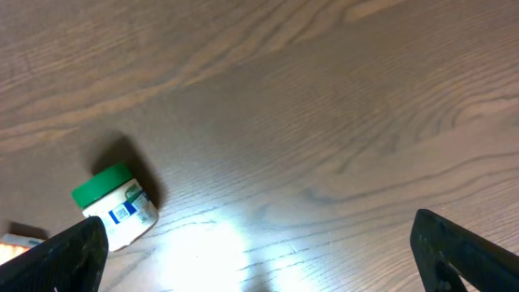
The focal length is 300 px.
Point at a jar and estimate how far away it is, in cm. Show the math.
Pixel: (111, 197)
Edges: (94, 176), (138, 236)
Span in the image = sqrt((138 - 94)**2 + (236 - 176)**2) = 74 px
Real span ~ 8.0 cm
Distance = focal length * real span / span in the image = 300 * 8.0 / 74 = 32.4 cm
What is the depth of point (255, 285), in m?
0.407
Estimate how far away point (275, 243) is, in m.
0.404
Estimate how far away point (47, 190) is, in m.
0.387
